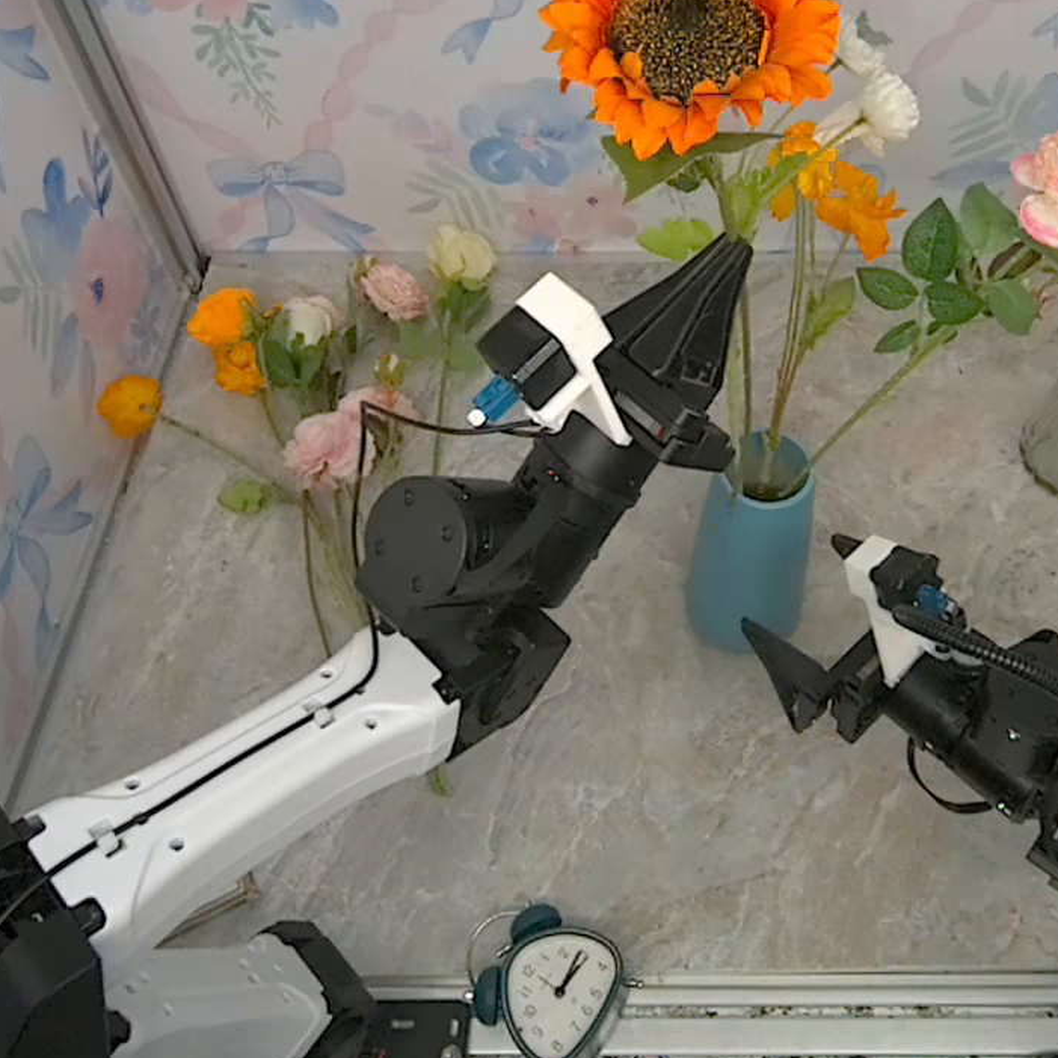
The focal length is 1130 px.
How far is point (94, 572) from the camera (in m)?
1.05
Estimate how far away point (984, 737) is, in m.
0.65
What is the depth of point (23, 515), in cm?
95.9
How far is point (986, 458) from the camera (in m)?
1.07
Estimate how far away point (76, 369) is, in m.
1.06
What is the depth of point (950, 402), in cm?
112.3
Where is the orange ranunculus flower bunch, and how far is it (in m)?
(221, 316), 1.118 m
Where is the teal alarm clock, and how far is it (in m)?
(559, 987), 0.753 m
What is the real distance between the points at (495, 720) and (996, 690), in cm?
27.6
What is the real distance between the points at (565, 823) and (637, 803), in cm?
5.7
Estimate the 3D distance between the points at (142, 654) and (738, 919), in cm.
53.3
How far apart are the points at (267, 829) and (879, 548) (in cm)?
37.6
